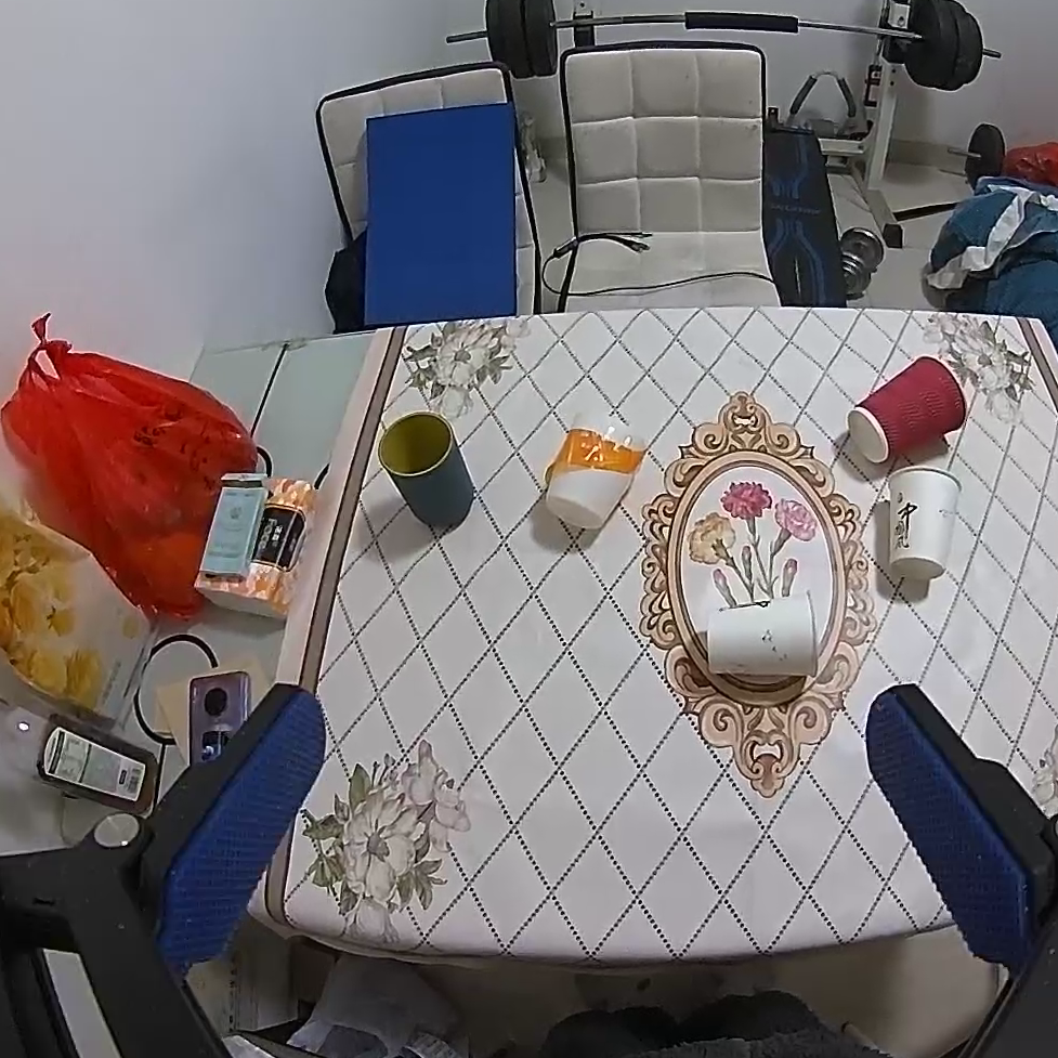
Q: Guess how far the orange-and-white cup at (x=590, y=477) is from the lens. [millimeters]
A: 608
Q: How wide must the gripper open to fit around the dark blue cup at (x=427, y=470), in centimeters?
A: 6.6
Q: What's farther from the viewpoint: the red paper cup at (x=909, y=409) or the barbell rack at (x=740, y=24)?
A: barbell rack
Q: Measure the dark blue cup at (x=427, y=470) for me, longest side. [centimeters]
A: 12.3
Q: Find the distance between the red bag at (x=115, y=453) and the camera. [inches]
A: 21.6
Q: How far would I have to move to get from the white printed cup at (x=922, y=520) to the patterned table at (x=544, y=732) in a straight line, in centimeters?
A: 39.0
